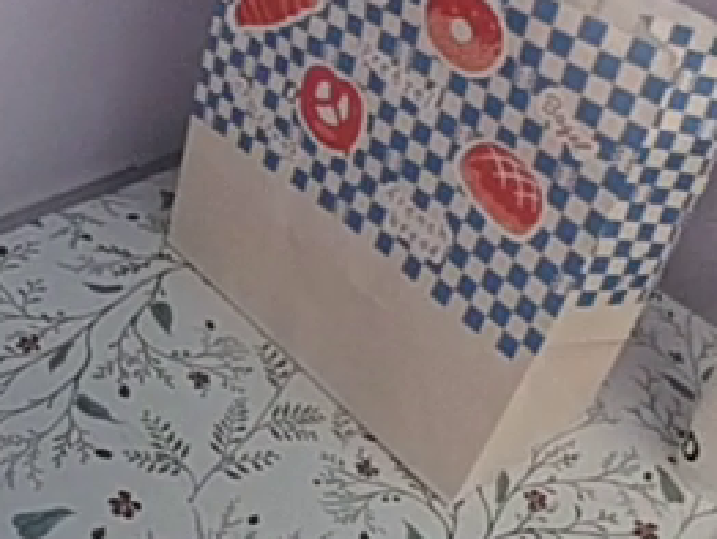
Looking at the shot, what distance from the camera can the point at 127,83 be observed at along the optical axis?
26.87 inches

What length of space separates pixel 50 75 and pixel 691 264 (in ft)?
1.802

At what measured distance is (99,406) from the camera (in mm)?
513

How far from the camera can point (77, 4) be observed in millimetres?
601

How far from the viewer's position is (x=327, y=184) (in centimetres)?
53.4

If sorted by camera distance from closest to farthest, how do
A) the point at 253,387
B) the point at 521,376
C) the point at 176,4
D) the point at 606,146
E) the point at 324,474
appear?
the point at 606,146 < the point at 521,376 < the point at 324,474 < the point at 253,387 < the point at 176,4

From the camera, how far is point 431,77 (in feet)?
1.520

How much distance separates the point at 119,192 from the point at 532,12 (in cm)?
38.6

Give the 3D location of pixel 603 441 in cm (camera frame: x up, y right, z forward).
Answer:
(-11.2, 16.4, 60.1)

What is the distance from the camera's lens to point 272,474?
50.8 cm

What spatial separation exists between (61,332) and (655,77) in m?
0.373

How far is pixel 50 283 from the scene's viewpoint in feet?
1.925

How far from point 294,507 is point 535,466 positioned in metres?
0.163

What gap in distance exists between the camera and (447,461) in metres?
0.515

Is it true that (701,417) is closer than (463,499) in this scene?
No

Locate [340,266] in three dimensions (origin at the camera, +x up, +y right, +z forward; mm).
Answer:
(2, -10, 541)

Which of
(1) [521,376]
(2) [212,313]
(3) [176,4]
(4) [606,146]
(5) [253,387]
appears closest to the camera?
(4) [606,146]

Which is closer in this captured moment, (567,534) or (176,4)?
(567,534)

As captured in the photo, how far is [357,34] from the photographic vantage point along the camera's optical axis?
0.485m

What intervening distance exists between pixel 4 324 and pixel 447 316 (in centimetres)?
26.9

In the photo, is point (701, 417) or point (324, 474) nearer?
point (324, 474)

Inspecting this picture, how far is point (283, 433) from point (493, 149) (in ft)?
0.674

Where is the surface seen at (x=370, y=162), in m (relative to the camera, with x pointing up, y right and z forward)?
(0.058, 0.007, 0.510)
